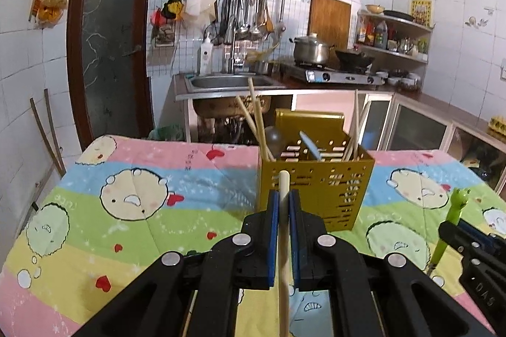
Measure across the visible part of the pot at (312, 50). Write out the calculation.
Actual size ≈ 22.4 cm
Edge pixels: (294, 45), (329, 51)
Apparent size = √((329 − 294)² + (51 − 45)²) = 36 px
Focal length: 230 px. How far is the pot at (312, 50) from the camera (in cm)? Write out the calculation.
Depth = focal length × actual size ÷ apparent size = 230 × 22.4 ÷ 36 = 143.1 cm
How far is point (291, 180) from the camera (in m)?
0.274
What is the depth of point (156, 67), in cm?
127.7
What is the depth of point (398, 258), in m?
0.063
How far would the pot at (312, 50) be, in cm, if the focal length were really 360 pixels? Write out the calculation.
Depth = focal length × actual size ÷ apparent size = 360 × 22.4 ÷ 36 = 224.0 cm
